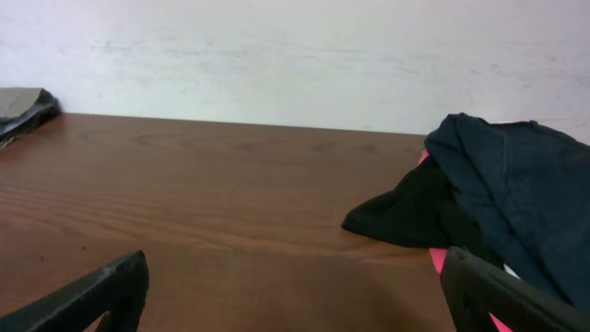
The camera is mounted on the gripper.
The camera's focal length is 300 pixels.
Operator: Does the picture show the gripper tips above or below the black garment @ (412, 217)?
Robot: below
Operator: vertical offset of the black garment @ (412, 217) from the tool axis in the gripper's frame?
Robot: 13.3 cm down
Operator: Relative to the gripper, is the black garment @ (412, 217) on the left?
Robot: no
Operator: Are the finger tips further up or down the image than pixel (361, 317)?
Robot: up
